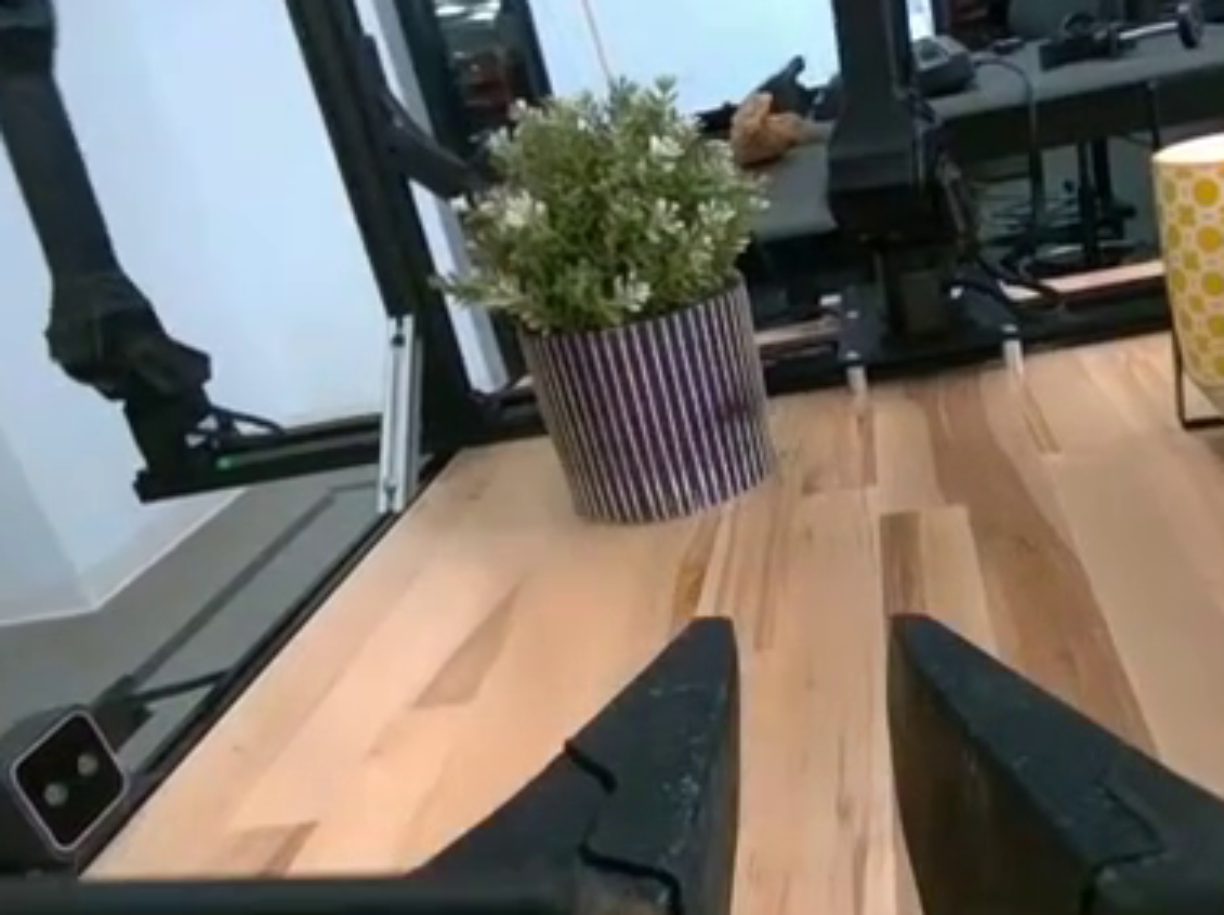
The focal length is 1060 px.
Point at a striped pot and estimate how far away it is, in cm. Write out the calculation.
Position in the image: (647, 407)
Opposite edges: (550, 436), (764, 382)
Apparent size = sqrt((764 - 550)**2 + (436 - 382)**2) = 221 px
Actual size ~ 12.7 cm
Depth = focal length * actual size / apparent size = 1060 * 12.7 / 221 = 60.9 cm
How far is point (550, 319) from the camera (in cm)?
56.2
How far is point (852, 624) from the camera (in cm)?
45.7
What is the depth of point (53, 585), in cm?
252.5
